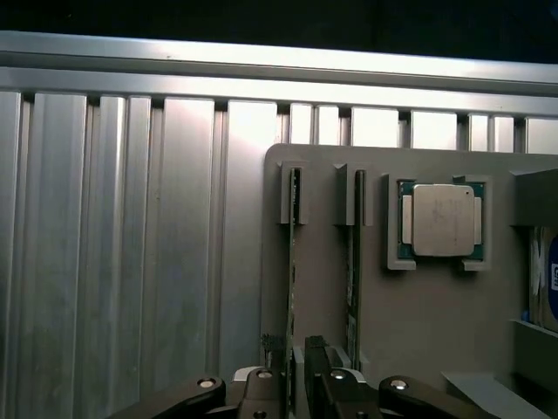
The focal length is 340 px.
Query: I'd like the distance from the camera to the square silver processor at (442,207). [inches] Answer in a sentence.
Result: The distance from the camera to the square silver processor at (442,207) is 7.9 inches.
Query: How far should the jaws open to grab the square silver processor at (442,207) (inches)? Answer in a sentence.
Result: A gripper closing on the square silver processor at (442,207) needs an opening of about 1.5 inches.
